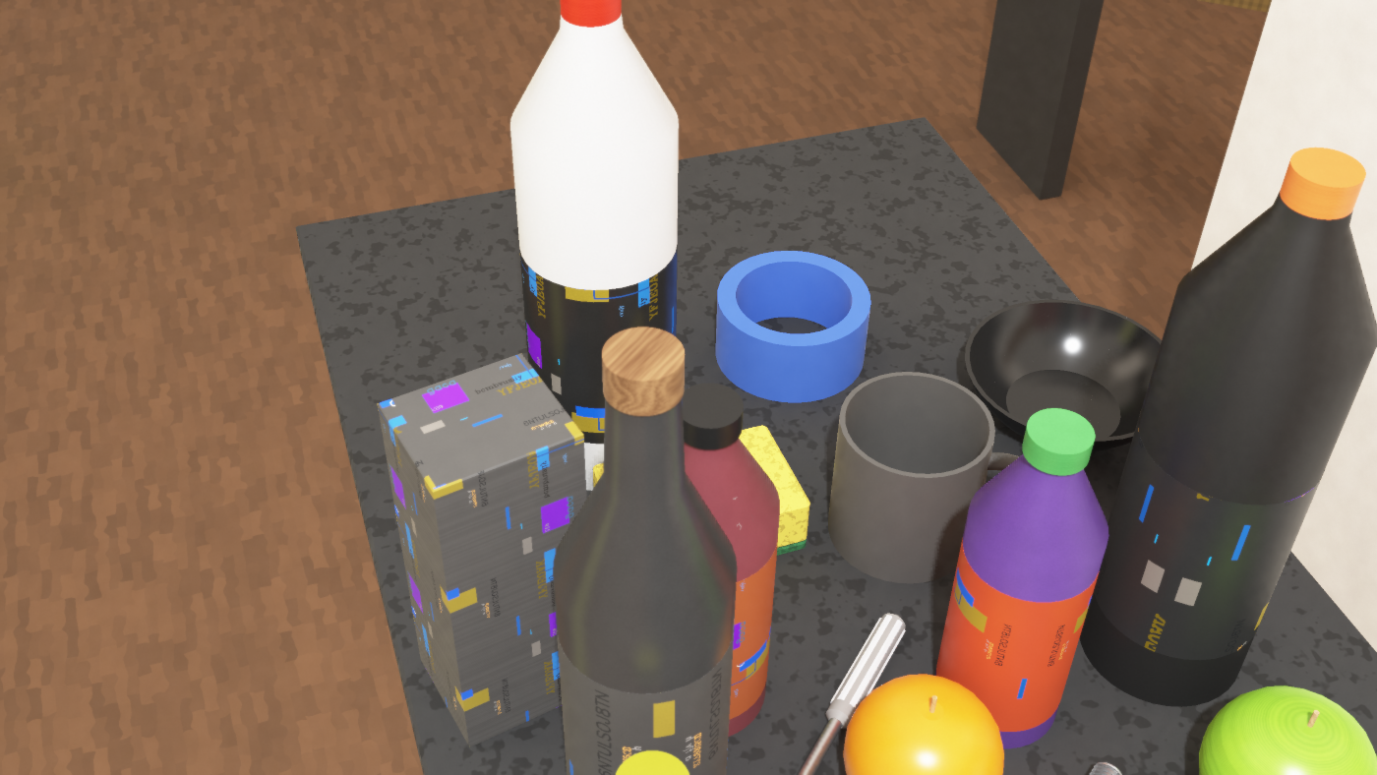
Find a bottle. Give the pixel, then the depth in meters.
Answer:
(1026, 578), 0.684 meters

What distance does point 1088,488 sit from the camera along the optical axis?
2.232ft

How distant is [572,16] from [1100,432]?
437mm

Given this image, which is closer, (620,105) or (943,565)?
(620,105)

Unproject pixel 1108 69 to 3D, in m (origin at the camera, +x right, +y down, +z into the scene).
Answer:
(0.862, -0.652, 3.055)

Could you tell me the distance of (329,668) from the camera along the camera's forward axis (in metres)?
1.900

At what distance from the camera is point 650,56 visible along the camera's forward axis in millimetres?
3068

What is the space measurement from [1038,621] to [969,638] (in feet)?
0.139

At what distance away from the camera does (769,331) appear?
37.15 inches

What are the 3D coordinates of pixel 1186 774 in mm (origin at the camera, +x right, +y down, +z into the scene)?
(254, 198, 760)

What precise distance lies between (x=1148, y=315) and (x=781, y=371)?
1667mm

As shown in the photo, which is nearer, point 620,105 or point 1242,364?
point 1242,364

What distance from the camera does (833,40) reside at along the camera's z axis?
123.12 inches

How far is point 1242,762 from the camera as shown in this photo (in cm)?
69.5

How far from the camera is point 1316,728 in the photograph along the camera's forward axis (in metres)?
0.693

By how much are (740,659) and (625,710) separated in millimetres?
126

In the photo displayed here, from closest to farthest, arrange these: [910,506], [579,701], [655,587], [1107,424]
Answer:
[655,587]
[579,701]
[910,506]
[1107,424]

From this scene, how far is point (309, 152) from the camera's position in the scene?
278.3cm
